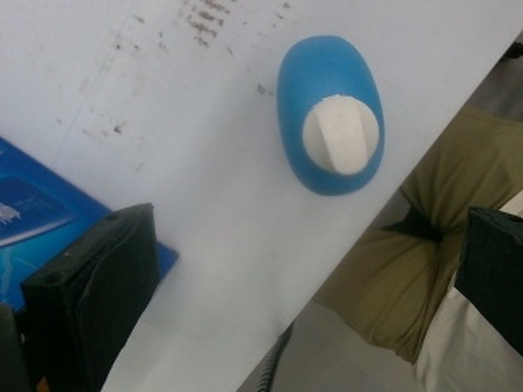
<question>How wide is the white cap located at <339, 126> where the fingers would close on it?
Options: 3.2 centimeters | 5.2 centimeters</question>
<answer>3.2 centimeters</answer>
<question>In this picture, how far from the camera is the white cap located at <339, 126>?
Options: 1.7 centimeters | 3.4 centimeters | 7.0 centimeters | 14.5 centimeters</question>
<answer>14.5 centimeters</answer>
